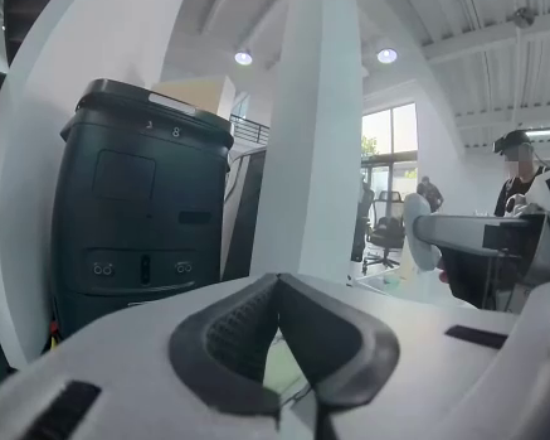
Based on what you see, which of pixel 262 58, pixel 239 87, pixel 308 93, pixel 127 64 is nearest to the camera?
pixel 308 93

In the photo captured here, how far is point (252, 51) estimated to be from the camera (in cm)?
412.8

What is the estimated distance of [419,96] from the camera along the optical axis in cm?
388.8

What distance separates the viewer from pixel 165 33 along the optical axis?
145.3cm

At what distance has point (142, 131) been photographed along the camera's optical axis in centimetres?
41.9

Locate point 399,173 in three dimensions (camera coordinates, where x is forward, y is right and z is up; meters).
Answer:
(4.877, 3.676, 1.246)

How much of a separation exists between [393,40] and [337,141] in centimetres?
178.9

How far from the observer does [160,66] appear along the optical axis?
200.2 centimetres

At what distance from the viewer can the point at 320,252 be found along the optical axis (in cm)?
47.5

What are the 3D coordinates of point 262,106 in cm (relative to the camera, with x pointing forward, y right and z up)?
(567.4, -43.9, 381.4)

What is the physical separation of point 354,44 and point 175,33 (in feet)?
19.781

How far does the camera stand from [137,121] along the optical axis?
0.403 m

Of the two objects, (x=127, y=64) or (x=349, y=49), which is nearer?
(x=349, y=49)

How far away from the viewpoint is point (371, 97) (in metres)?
5.006

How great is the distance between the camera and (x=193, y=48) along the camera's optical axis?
12.313 ft

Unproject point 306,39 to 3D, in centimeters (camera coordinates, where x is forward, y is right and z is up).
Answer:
(42.9, 10.2, 56.1)

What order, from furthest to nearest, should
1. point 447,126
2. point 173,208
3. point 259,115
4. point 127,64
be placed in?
1. point 259,115
2. point 447,126
3. point 127,64
4. point 173,208

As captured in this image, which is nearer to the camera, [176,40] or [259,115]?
[176,40]

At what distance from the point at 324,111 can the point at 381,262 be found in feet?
10.570

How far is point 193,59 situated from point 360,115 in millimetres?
5965

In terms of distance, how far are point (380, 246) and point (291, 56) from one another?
8.825ft

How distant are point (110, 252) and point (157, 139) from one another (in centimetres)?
33.7
